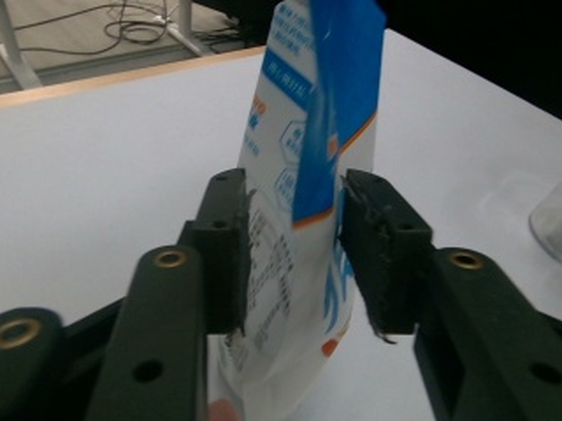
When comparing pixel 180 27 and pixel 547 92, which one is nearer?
pixel 547 92

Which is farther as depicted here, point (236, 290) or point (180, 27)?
point (180, 27)

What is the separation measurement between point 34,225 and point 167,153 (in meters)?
0.106

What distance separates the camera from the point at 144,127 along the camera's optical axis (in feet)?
1.011

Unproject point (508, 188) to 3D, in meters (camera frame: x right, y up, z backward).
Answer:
(0.208, 0.020, -0.353)

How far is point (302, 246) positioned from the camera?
0.334 feet

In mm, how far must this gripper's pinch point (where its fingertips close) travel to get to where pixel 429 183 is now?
254

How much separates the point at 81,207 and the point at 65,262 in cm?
4.2

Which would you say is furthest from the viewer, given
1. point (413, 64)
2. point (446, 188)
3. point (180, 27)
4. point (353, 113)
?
point (180, 27)

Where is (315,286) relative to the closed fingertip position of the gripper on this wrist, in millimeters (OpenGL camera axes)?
(3, -20, 1)

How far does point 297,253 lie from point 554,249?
28.4cm

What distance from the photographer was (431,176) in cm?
34.2

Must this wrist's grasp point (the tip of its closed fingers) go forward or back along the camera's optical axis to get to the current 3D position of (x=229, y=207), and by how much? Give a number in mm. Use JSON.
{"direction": "back", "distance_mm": 23}

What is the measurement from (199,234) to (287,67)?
50mm

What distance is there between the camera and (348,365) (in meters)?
0.204

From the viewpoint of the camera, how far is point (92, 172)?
26.1 centimetres

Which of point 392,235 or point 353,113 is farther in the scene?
point 353,113

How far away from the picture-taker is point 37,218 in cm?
22.6

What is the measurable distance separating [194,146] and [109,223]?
9.8 centimetres

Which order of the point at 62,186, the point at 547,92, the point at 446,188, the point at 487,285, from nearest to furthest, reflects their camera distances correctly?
the point at 487,285 → the point at 62,186 → the point at 446,188 → the point at 547,92

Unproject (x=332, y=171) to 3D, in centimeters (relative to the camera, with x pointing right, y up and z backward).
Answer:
(1.3, 1.0, -9.9)

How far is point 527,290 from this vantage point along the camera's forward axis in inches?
10.65

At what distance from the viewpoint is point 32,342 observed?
0.182 ft

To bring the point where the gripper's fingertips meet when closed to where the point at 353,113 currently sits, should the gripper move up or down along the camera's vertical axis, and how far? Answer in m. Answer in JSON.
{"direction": "up", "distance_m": 0.028}

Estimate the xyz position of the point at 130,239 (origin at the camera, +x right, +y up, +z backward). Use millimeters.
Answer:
(-92, -18, -230)

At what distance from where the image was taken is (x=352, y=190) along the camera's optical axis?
10.2cm

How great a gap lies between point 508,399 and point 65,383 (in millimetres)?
64
